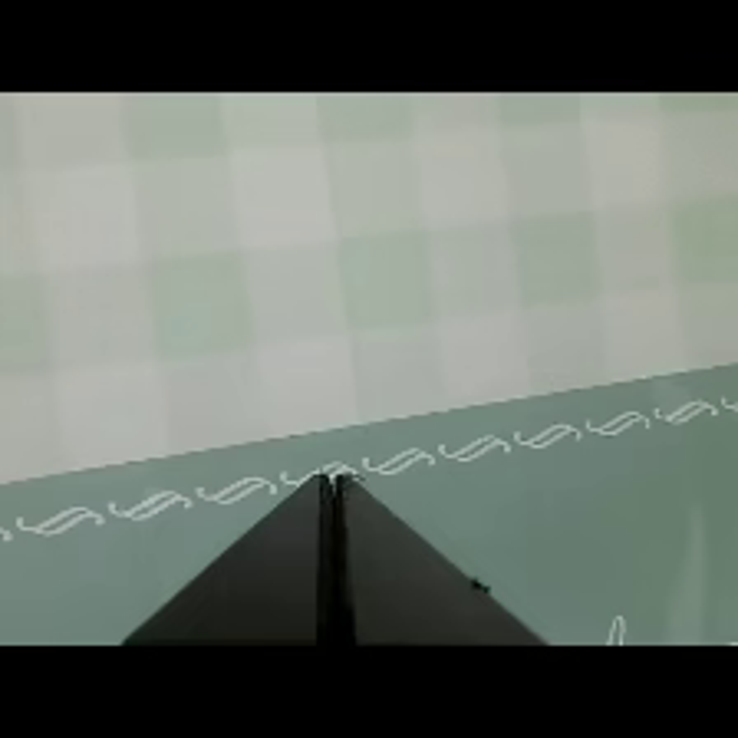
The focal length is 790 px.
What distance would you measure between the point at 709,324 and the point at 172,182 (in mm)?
253

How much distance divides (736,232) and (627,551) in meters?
0.160

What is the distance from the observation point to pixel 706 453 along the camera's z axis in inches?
14.75

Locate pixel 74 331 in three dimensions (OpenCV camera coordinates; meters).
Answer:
(-0.106, -0.020, 0.309)

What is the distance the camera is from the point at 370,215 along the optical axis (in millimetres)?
335

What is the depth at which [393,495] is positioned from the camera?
1.119 feet

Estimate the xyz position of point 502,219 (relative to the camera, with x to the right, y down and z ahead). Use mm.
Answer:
(70, -72, 348)

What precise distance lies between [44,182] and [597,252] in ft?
0.780

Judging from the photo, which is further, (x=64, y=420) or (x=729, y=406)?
(x=729, y=406)

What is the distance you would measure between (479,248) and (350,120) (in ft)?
0.255

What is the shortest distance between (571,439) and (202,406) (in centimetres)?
16.6

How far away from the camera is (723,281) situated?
1.228ft

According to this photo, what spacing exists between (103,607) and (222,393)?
0.097m

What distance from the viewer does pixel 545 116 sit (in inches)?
13.79

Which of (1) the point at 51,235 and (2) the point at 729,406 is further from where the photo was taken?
(2) the point at 729,406

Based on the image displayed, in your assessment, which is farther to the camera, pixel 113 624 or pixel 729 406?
pixel 729 406

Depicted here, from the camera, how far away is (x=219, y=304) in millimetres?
322

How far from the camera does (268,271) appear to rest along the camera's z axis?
0.326 meters

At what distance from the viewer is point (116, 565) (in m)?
0.316

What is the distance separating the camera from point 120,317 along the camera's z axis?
31.3 centimetres

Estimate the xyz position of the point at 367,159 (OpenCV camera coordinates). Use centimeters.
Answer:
(1.0, -9.4, 33.3)
